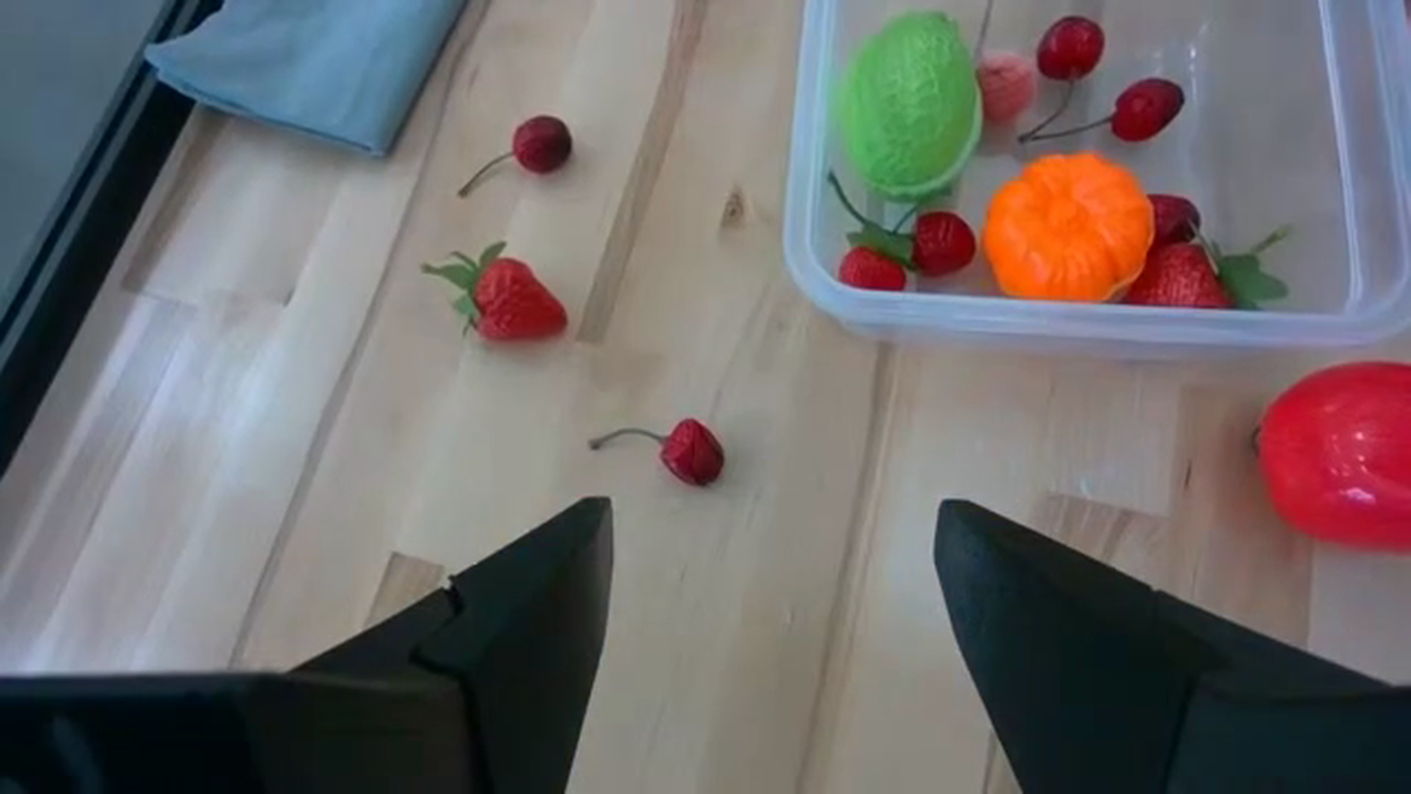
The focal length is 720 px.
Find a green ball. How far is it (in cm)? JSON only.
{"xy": [909, 89], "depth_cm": 24.1}
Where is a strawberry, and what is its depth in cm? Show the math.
Pixel: (512, 309)
Opposite edges: (466, 318), (530, 271)
Apparent span = sqrt((530 - 466)**2 + (318 - 271)**2) = 79 px
Actual span ~ 3.0 cm
Distance = focal length * actual span / apparent span = 720 * 3.0 / 79 = 27.3 cm
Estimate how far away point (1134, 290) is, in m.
0.238
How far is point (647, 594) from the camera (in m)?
0.254
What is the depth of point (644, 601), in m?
0.254
